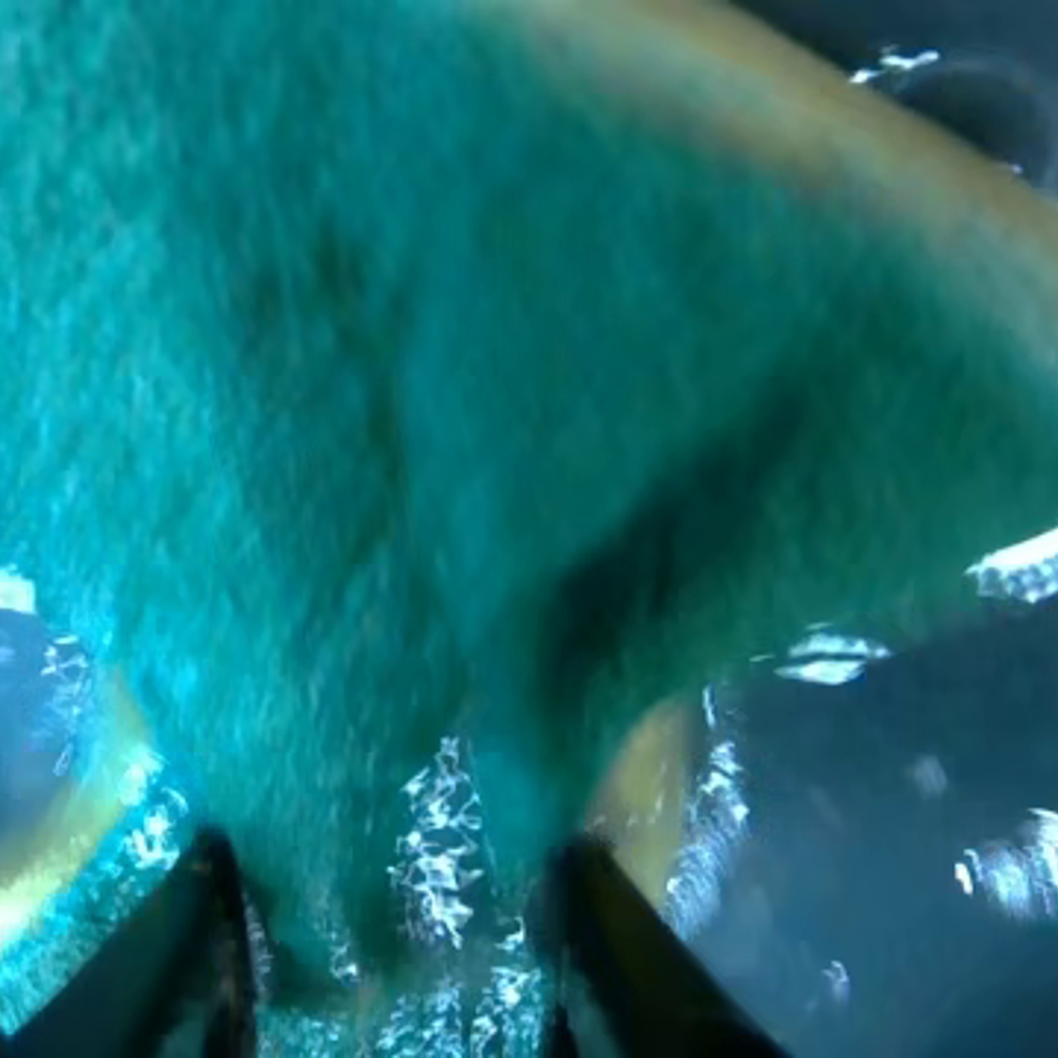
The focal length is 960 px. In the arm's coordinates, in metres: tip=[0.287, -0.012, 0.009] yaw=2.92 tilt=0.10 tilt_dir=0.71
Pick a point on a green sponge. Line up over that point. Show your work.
Green sponge: at (498, 357)
Going straight down, the gripper lands at: (388, 869)
Gap right in the picture ≈ 0.008 m
Gap up in the picture ≈ 0.051 m
Picture right, in the arm's axes = (cos(yaw), sin(yaw)) = (cos(2.92), sin(2.92)) = (-0.976, 0.220)
Picture up, in the arm's axes = (-sin(yaw), cos(yaw)) = (-0.220, -0.976)
Move = gap right × picture right + gap up × picture up = 0.008 × (-0.976, 0.220) + 0.051 × (-0.220, -0.976) = (-0.019, -0.048) m
Target = tip + move = (0.287, -0.012) + (-0.019, -0.048) = (0.268, -0.060) m
Length of the move = √((-0.019)² + (-0.048)²) = 0.052 m
Lined up before the move (within 0.02 m)? 0.052 ≥ 0.02, so no
